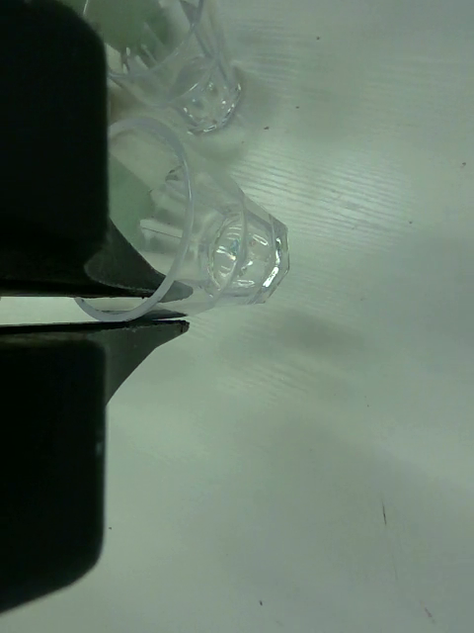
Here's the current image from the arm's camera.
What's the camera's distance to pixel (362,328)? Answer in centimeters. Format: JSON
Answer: {"answer_cm": 26.3}
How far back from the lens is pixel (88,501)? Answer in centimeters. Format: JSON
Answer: {"answer_cm": 3.3}
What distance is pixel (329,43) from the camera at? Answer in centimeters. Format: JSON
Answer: {"answer_cm": 27.8}
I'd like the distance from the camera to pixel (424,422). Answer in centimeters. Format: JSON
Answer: {"answer_cm": 24.8}
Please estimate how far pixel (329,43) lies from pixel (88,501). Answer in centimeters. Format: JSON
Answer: {"answer_cm": 33.6}
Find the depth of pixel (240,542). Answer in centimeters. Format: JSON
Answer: {"answer_cm": 28.4}
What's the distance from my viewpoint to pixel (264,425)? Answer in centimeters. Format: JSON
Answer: {"answer_cm": 28.2}
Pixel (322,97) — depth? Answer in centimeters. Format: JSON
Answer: {"answer_cm": 27.8}
